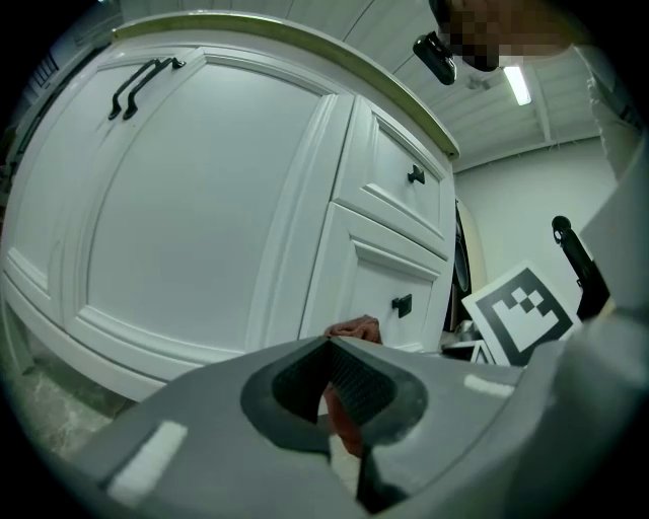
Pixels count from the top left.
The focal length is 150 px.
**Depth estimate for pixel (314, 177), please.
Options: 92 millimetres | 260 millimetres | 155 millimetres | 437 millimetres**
155 millimetres

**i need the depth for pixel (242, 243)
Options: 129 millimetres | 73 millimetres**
129 millimetres

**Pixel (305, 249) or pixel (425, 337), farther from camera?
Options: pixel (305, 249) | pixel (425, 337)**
pixel (425, 337)

